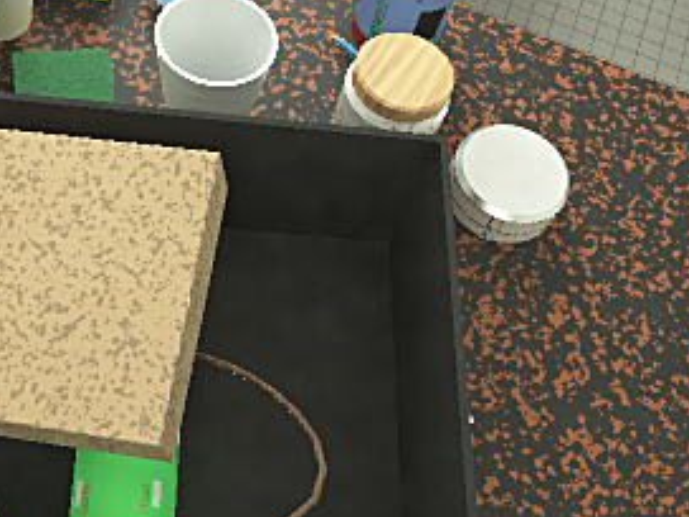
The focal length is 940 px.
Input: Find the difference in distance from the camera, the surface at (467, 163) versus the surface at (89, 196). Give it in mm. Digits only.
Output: 206
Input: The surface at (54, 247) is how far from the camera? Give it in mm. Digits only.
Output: 475
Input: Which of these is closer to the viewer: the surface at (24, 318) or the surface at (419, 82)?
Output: surface at (24, 318)
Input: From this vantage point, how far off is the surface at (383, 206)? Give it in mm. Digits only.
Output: 644
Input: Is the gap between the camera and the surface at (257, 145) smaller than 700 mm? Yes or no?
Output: Yes.
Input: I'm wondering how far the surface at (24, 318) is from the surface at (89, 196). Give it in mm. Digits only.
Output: 73
